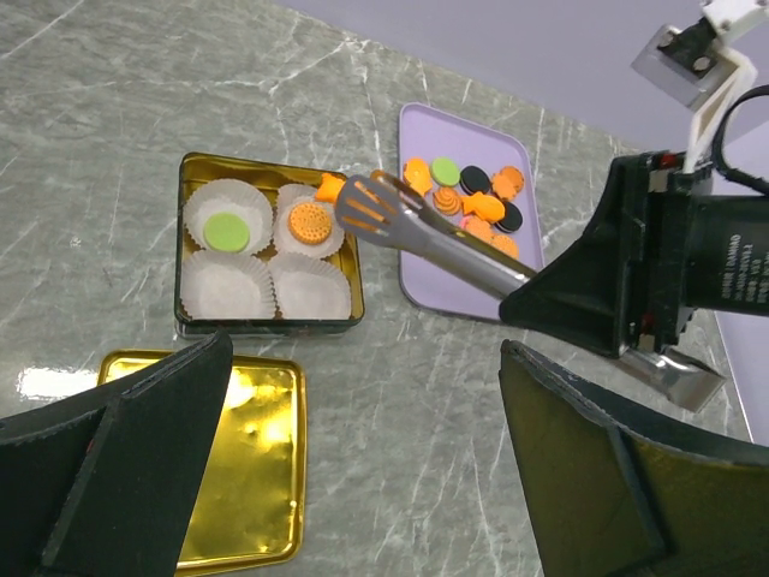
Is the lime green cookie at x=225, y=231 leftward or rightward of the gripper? Pretty sure it's left.
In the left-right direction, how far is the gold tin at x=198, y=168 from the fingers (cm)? About 17.7 cm left, I think.
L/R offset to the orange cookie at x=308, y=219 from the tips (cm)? 7.9 cm left to line up with the orange cookie at x=308, y=219.
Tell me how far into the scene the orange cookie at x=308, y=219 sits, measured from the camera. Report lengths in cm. Roughly 51.2 cm.
